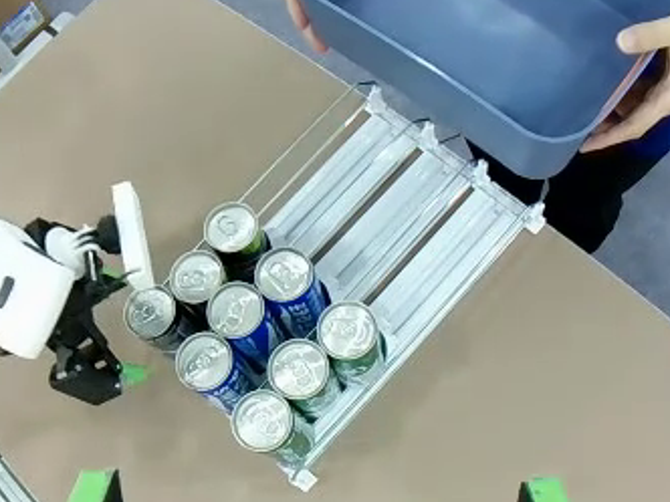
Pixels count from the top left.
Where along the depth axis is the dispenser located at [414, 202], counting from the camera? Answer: Approximately 0.787 m.
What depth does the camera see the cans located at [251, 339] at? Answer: Roughly 0.621 m from the viewpoint.
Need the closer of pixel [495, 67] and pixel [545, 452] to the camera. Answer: Pixel [495, 67], it seems.
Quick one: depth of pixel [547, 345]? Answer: I'd say 0.720 m.
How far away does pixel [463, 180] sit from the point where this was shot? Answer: The depth is 0.789 m.
